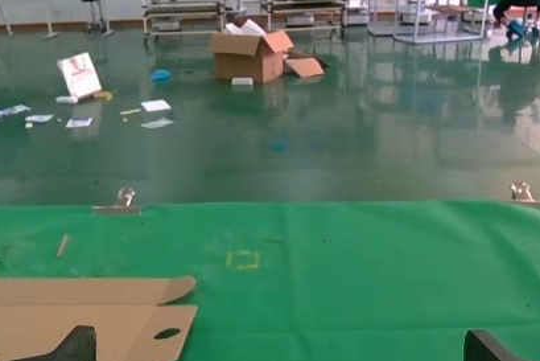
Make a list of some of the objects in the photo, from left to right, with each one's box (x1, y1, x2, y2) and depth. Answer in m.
- white paper bag: [58, 53, 102, 98]; 4.031 m
- metal binder clip: [94, 188, 141, 214]; 0.798 m
- flattened cardboard box: [210, 30, 293, 83]; 4.317 m

